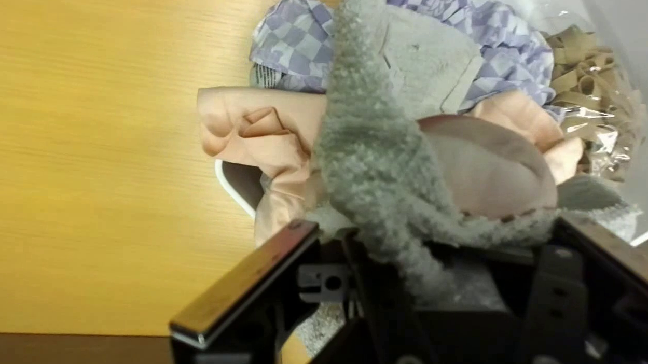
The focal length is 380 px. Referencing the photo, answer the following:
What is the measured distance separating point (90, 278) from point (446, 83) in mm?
498

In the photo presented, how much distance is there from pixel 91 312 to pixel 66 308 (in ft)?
0.108

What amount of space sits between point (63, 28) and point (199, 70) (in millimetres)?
140

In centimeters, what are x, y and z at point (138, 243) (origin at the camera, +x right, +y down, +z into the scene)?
(-23.8, 8.0, 48.8)

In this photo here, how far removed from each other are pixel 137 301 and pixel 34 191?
188 millimetres

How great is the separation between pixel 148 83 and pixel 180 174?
0.358ft

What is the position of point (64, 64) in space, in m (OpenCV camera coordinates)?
(-0.276, -0.126, 0.405)

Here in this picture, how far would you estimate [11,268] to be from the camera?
0.490 m

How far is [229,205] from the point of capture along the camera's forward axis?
0.477 m

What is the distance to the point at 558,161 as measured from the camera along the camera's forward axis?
0.959 ft

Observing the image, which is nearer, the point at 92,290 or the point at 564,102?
the point at 564,102

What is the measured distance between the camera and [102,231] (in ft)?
1.568

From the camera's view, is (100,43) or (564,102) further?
(100,43)

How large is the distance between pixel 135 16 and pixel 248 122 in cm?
22.3

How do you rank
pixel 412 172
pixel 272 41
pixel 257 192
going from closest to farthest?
pixel 412 172 < pixel 272 41 < pixel 257 192

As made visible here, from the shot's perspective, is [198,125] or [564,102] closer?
[564,102]

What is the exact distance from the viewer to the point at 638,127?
1.148ft

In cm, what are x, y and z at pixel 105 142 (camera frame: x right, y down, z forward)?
(-25.2, -4.5, 43.7)

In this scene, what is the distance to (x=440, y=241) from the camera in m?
0.124

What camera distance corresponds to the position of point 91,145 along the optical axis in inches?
17.24

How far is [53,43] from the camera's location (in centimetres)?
39.7

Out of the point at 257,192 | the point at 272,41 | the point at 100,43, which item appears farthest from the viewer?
the point at 100,43

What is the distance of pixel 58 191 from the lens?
45.5 centimetres
